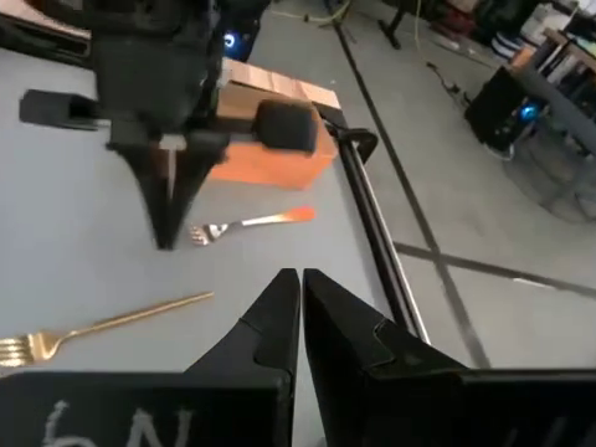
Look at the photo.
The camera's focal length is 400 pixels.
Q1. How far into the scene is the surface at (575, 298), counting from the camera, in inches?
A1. Roughly 89.1 inches.

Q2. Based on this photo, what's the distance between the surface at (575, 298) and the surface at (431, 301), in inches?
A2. approx 40.8 inches

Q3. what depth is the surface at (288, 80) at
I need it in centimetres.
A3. Approximately 76.7 centimetres.

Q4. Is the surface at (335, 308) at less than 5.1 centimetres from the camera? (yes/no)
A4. no

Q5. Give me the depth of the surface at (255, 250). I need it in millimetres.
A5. It's 439 millimetres away.

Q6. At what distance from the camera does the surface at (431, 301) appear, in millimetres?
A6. Depth: 1786 millimetres.

